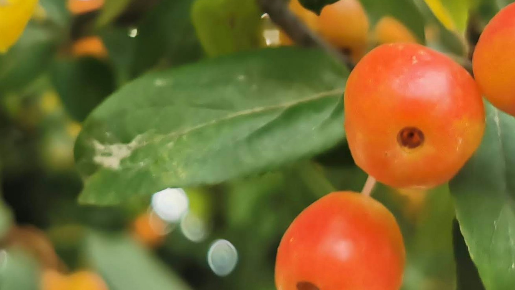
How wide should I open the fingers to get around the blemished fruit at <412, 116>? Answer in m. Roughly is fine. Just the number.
0.02
